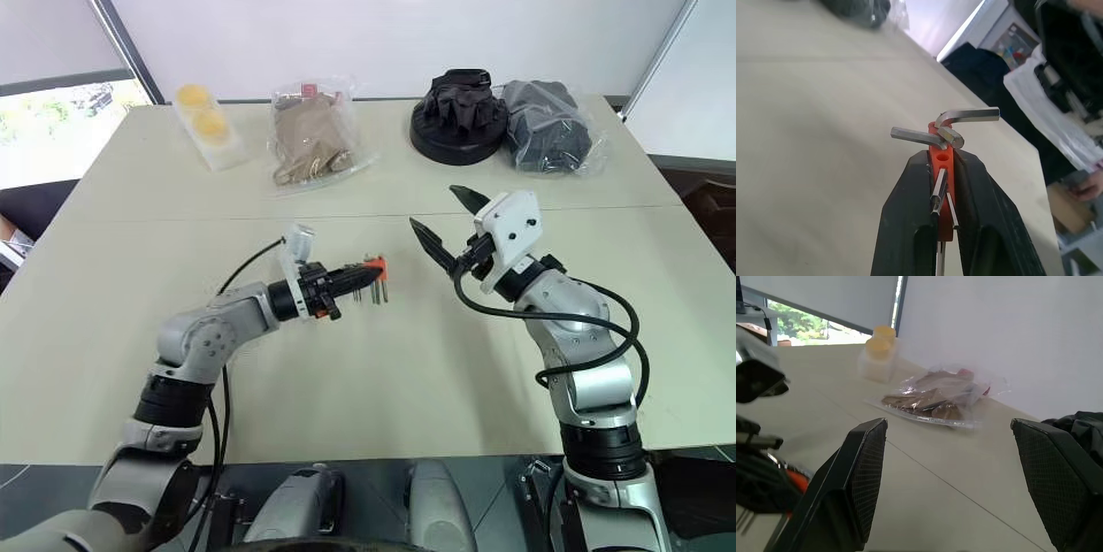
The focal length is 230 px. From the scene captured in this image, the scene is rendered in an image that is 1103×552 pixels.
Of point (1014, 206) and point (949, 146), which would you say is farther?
point (949, 146)

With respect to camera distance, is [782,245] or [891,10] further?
[891,10]

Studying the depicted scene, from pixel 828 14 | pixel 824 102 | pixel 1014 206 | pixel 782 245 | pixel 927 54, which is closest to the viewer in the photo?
pixel 1014 206

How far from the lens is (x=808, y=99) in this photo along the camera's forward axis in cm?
20.3

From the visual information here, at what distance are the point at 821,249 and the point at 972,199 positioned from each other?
0.321 ft

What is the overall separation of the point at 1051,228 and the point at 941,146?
357 millimetres

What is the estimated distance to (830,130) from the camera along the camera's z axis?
0.632 feet

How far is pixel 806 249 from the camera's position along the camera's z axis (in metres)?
0.117

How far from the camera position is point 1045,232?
0.328 meters

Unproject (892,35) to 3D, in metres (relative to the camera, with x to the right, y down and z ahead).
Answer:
(-0.069, -0.270, 0.577)

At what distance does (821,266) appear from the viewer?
0.116 m

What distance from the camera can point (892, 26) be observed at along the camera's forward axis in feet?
1.731

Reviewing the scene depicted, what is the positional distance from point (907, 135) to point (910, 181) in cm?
2.1

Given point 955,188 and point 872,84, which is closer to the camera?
point 955,188

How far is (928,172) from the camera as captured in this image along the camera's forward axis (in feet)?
0.250

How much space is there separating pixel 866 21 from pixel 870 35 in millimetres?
26

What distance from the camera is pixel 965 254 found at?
0.069 metres

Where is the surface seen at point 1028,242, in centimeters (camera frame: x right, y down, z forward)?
(2.8, 2.7, 5.9)

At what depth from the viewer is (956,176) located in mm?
81

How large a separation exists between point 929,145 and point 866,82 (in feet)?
0.770

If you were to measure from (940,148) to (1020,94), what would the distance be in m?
0.750

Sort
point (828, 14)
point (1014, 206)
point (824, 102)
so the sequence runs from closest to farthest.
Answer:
point (1014, 206)
point (824, 102)
point (828, 14)

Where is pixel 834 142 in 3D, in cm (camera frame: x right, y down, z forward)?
(-7.0, 0.2, 18.5)
